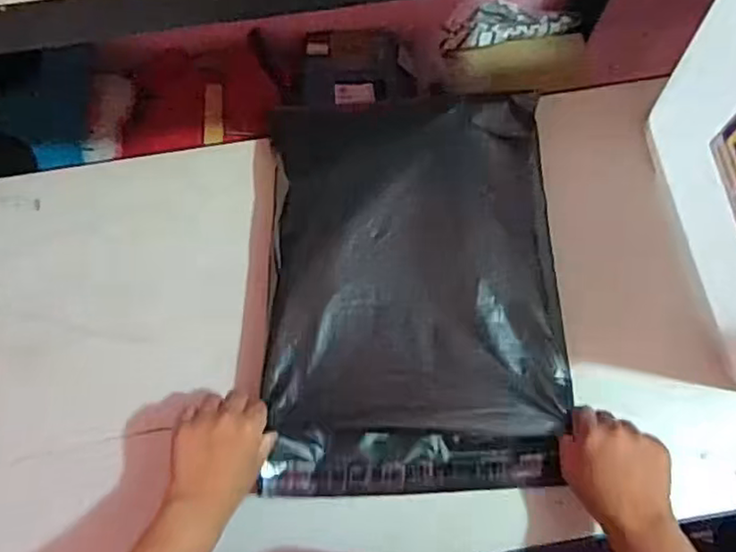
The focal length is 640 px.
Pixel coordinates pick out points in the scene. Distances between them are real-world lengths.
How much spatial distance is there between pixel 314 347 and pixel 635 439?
10.99 inches

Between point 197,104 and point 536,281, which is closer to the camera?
point 536,281

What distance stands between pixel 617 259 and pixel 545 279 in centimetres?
18.8

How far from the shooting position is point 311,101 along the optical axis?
121.0 cm

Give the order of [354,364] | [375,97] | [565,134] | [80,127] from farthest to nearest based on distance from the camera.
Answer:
[375,97]
[80,127]
[565,134]
[354,364]

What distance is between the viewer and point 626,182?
74.1 cm

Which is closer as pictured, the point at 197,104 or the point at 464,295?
the point at 464,295

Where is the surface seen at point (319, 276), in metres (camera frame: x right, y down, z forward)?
(-0.045, 0.000, 0.592)

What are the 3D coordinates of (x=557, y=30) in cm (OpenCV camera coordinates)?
(35.4, -45.8, 121.2)

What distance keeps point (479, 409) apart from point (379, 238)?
0.183 metres

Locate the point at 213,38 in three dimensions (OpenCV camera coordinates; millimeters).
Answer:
(-275, -423, 1130)

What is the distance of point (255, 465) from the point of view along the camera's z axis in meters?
0.521

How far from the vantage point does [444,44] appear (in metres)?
1.198

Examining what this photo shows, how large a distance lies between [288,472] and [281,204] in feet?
0.831

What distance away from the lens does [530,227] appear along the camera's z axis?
618mm

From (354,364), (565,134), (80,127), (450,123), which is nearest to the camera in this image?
(354,364)

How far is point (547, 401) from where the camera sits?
0.577 metres

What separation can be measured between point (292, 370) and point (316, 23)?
2.676 feet

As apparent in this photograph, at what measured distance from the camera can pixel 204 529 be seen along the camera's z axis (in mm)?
475

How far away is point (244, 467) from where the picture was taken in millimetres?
508

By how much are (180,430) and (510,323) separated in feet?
0.994

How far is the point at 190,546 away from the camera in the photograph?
1.520 feet

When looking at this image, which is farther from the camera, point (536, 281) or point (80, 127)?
point (80, 127)
